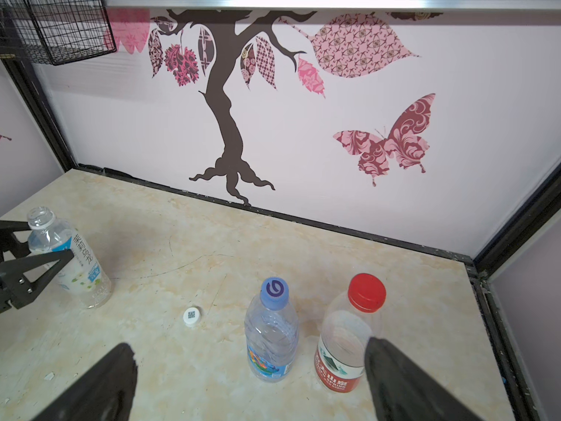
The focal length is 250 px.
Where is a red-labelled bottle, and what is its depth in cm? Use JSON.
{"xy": [342, 360], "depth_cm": 28.2}
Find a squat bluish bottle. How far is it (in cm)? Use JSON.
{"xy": [272, 345], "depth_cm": 29.5}
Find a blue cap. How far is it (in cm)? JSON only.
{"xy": [275, 288], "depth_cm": 27.3}
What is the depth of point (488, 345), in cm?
40.9
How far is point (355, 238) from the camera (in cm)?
58.1
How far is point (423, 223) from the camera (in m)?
0.55
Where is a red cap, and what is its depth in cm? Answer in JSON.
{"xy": [367, 293], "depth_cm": 23.3}
